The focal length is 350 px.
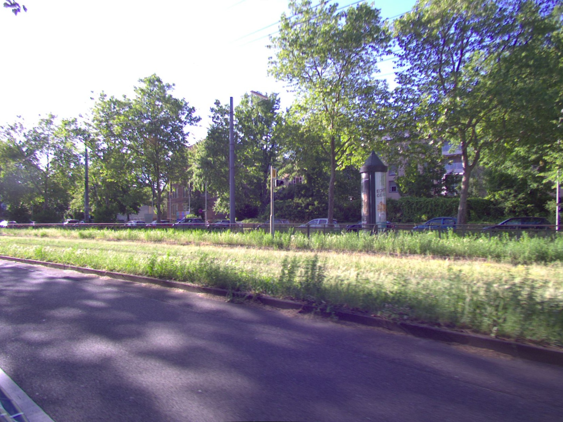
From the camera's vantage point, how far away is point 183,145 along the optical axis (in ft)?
127

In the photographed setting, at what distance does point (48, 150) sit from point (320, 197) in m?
42.5

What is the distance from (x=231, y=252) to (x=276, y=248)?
2.23m

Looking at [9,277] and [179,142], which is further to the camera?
[179,142]

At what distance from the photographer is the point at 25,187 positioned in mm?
59773

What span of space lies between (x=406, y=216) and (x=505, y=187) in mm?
9638

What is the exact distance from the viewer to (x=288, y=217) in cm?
4478

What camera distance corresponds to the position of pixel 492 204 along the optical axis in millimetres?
37449

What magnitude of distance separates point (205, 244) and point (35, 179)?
5509 cm

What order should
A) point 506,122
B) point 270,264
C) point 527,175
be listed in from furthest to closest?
point 527,175, point 506,122, point 270,264

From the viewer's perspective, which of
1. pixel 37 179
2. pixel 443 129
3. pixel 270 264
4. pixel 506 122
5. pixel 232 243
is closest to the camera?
pixel 270 264

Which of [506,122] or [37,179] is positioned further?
[37,179]

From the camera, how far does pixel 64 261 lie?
32.7ft

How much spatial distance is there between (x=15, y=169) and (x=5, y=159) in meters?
2.67

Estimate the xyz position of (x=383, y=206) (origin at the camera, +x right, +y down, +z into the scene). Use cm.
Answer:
(611, -23, 2133)

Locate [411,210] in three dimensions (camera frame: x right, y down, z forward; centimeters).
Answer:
(1375, -9, 3791)

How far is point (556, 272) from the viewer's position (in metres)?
7.73

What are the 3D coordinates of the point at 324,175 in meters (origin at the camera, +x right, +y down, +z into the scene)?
(5.48, -4.42, 45.24)

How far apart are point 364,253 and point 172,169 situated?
29.8 m

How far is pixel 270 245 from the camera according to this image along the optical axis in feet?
46.3

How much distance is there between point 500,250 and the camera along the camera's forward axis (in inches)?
388

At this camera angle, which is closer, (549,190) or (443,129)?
(443,129)

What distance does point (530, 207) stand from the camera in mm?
33404
